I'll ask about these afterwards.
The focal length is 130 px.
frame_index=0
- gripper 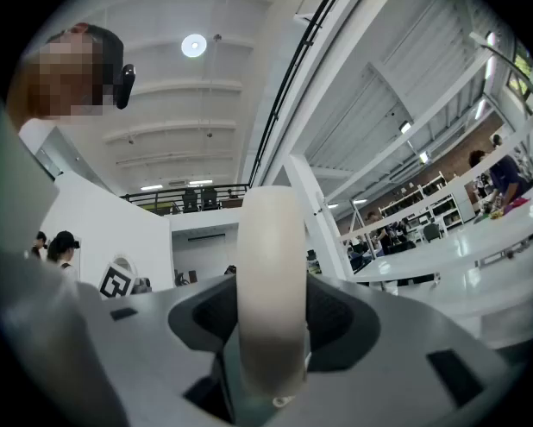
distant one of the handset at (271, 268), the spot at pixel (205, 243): spot at pixel (205, 243)
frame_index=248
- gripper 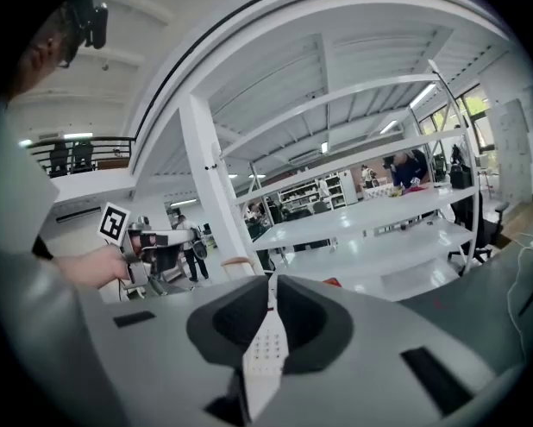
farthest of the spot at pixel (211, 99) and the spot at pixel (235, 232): spot at pixel (211, 99)
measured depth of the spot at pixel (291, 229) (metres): 1.21
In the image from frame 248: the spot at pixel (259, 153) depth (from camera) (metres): 1.37
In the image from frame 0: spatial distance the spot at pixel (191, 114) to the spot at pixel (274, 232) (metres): 5.93
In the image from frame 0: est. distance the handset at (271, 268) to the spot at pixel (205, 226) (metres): 3.67
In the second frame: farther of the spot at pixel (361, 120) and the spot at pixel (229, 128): spot at pixel (229, 128)
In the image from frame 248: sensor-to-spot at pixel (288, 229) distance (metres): 1.23
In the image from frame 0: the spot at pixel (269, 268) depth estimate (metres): 0.08
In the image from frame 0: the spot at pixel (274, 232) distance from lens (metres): 0.09
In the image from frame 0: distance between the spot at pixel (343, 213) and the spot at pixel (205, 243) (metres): 5.78
